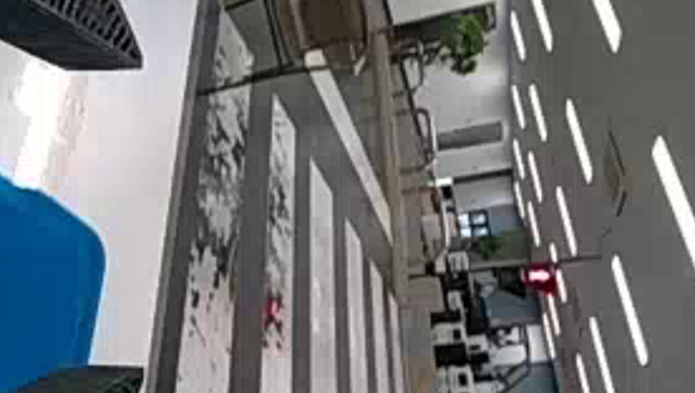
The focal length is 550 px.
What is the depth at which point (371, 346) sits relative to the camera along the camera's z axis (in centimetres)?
477.7

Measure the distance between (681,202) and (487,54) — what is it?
14.221 feet

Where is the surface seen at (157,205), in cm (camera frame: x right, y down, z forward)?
(-21.9, 1.0, 62.4)

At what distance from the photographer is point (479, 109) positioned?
7.77 m

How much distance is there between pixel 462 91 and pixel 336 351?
501.2 centimetres

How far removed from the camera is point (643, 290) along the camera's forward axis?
4643mm

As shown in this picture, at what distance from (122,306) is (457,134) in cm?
758.8

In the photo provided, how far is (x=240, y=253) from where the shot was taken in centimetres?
262.9

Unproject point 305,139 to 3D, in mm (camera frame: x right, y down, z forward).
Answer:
(-303, -405, 3946)

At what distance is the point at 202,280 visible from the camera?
7.312 ft

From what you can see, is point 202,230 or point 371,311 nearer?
point 202,230

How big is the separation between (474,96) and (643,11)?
3.56m

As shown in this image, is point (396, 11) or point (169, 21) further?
point (396, 11)

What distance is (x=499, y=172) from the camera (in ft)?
25.74

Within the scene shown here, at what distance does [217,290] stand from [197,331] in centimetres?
25.5

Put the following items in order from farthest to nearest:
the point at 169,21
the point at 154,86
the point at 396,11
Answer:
the point at 396,11
the point at 169,21
the point at 154,86

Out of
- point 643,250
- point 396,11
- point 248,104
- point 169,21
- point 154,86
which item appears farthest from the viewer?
point 396,11

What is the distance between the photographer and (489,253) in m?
7.78

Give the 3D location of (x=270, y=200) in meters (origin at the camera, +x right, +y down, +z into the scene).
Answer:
(-0.440, 0.023, 3.107)

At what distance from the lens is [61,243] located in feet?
1.25

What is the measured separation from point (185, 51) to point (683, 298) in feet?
14.02

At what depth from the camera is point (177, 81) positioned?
72.2 centimetres

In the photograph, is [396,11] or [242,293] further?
[396,11]
